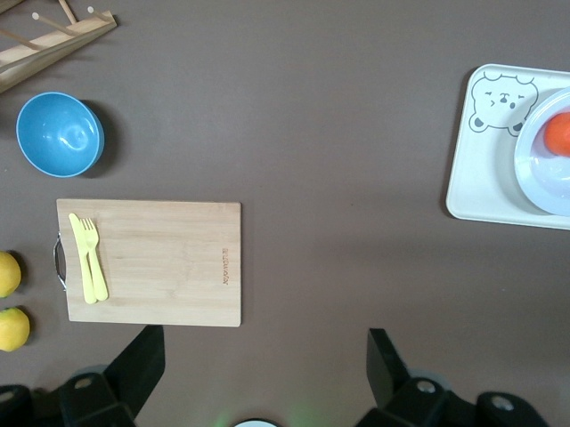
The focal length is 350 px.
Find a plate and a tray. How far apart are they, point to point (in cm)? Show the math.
Plate: pixel (543, 171), depth ~ 61.2 cm
Tray: pixel (503, 93), depth ~ 58.9 cm
Gap in the image plane ~ 15.6 cm
Depth gap = 61.2 - 58.9 = 2.3 cm
Straight-line distance = sqrt(gap in the image plane**2 + depth gap**2) = sqrt(15.6**2 + 2.3**2) = 15.8 cm
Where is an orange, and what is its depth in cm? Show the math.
Position in the image: (557, 132)
Opposite edges: (557, 115), (557, 154)
Apparent span = 154 - 115 = 39 px
Physical span ~ 6.5 cm
Distance = focal length * physical span / apparent span = 350 * 6.5 / 39 = 58.3 cm
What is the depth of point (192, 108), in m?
0.60
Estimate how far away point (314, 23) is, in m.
0.57
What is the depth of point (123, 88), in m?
0.59
